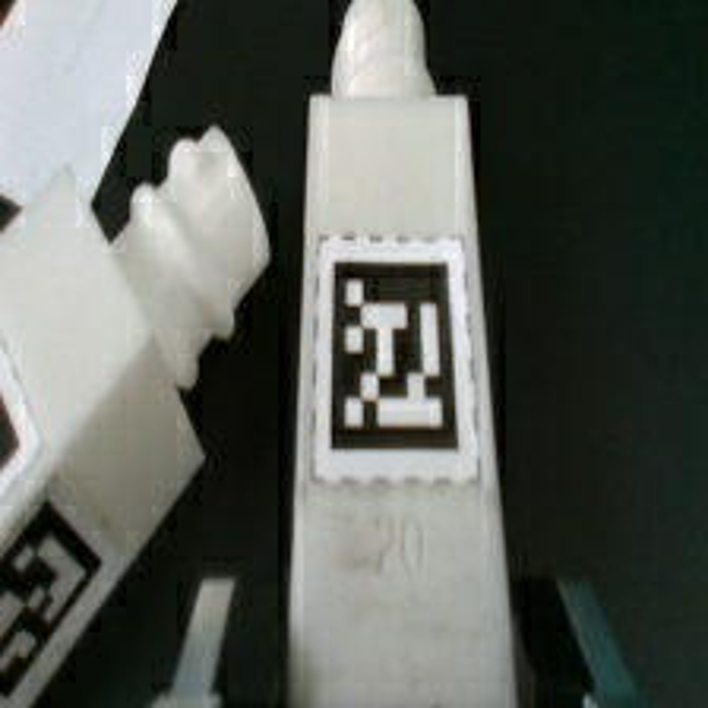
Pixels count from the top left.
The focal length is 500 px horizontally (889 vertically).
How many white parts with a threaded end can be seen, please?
Two

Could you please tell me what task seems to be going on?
Lining up to grasp a white part

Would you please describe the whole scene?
Two white plastic parts with screw-like ends lie on a dark surface, each bearing black-and-white square-patterned markers. One points up the middle of the view between the gripper's fingers, while the other lies at an angle on the left. Part of a flat white object shows in the top left corner.

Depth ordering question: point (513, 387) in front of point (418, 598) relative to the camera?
no

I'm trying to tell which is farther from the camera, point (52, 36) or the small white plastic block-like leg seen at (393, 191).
point (52, 36)

